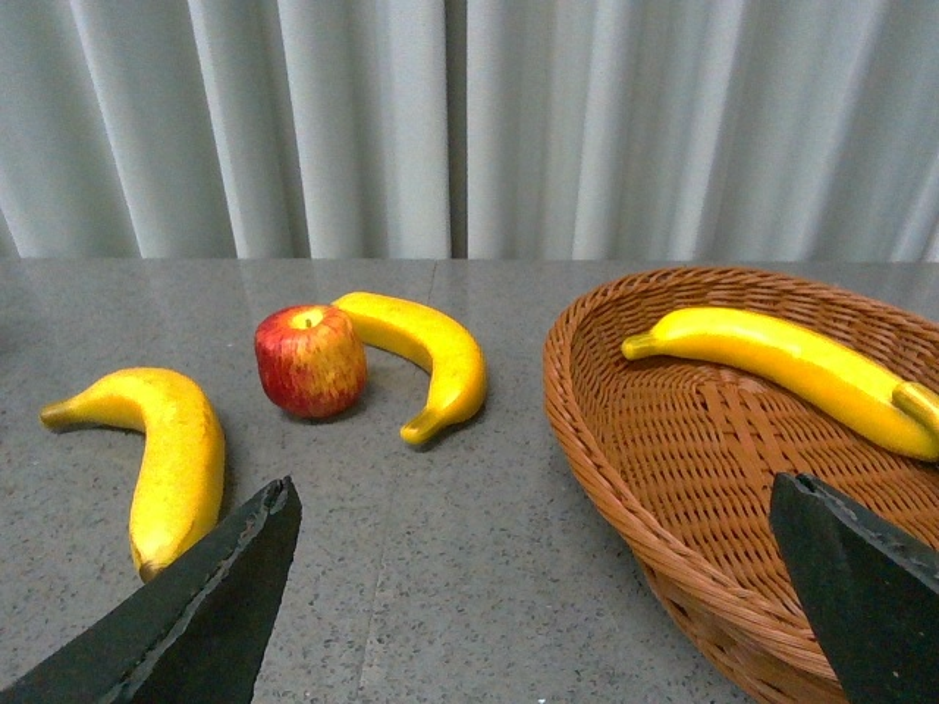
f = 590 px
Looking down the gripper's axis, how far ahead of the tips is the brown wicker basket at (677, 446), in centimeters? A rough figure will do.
19 cm in the pointing direction.
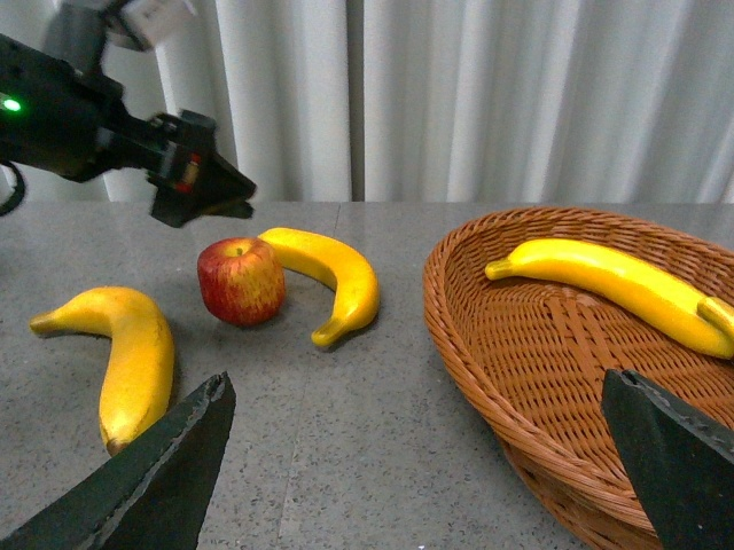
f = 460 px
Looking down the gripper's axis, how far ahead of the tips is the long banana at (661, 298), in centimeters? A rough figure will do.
22 cm in the pointing direction.
